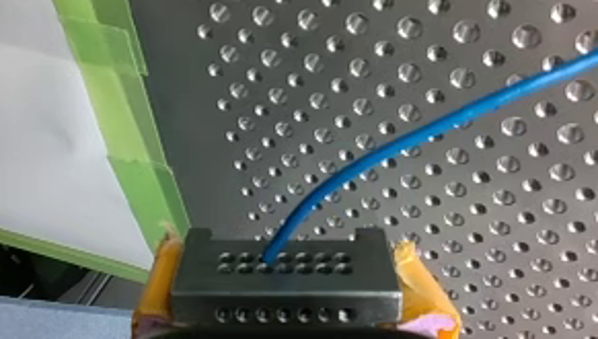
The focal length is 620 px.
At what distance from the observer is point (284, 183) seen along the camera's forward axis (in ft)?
1.057

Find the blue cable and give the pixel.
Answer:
(451, 118)

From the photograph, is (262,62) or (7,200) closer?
(262,62)

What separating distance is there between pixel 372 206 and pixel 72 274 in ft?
2.692

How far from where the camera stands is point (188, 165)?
0.343 m

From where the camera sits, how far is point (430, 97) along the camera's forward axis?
0.253m

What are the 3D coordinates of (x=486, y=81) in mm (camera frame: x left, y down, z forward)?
(-70, -33, 236)

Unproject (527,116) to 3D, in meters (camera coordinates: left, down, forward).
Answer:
(-0.087, -0.020, 0.240)

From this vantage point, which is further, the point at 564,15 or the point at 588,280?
the point at 588,280

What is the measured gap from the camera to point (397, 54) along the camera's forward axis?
242mm

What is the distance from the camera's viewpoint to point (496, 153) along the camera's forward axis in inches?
10.15

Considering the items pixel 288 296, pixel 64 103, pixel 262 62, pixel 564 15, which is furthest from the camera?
pixel 64 103

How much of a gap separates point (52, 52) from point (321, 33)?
15.6 cm

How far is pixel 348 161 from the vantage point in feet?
0.962

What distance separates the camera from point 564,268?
29.0 centimetres

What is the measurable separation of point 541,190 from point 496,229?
35 mm

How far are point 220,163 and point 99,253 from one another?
7.56 inches

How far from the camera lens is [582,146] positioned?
241mm
